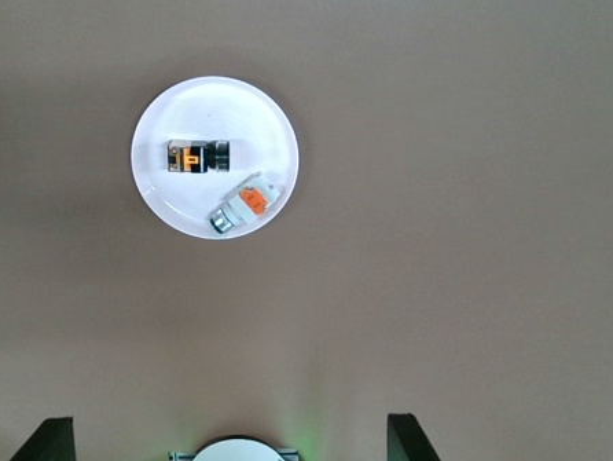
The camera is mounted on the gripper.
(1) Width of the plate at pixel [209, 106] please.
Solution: 18.4 cm
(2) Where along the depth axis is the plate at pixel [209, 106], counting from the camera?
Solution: 57.8 cm
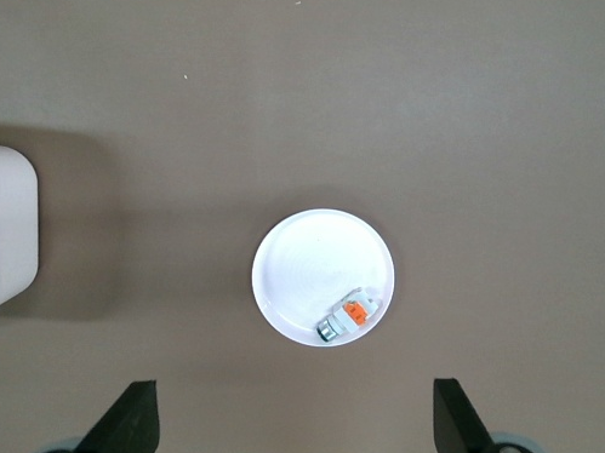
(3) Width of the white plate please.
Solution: 18.3 cm
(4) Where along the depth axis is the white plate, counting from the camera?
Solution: 61.7 cm
